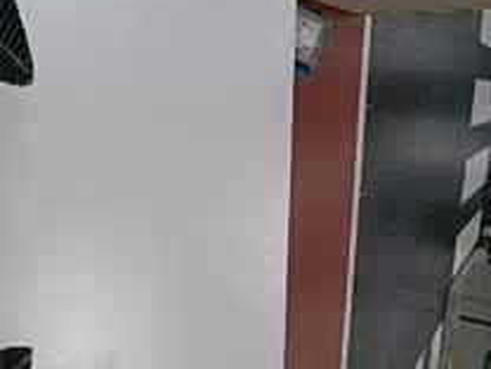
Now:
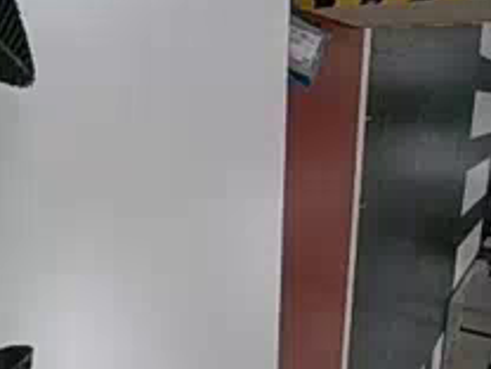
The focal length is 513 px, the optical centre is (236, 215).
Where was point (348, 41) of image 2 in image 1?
[348, 29]
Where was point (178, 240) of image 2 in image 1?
[187, 225]
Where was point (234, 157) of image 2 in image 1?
[242, 142]
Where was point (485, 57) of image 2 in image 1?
[485, 45]
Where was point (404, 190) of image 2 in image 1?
[404, 179]
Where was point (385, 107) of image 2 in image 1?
[386, 96]
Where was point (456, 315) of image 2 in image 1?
[455, 304]
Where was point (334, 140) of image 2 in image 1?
[334, 129]
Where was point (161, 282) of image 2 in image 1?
[171, 267]
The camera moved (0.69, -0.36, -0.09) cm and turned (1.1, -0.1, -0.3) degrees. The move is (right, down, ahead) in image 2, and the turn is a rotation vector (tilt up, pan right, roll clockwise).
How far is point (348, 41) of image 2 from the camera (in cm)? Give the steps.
Same point in image 1: (348, 29)
Lens distortion: small
Without the rotation = (348, 29) rotated by (-1.1, 0.1, 0.3) degrees = (349, 41)
Shift in x = 349 - 348 = 1 px, too small to triangulate
Estimated depth ≈ 260.9 cm
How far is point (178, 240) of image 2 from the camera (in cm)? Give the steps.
Same point in image 1: (187, 225)
Lens distortion: small
Without the rotation = (187, 225) rotated by (-1.1, 0.1, 0.3) degrees = (188, 235)
Shift in x = 188 - 178 = 10 px
Pixels from centre = 188 - 236 = -48 px
Depth = (focal length · move right - pixels from centre · move ahead) / shift = (513 · 0.69 - (-48) · (-0.09)) / 10 = (353.97 - 4.32) / 10 = 349.65 / 10 = 35.0 cm
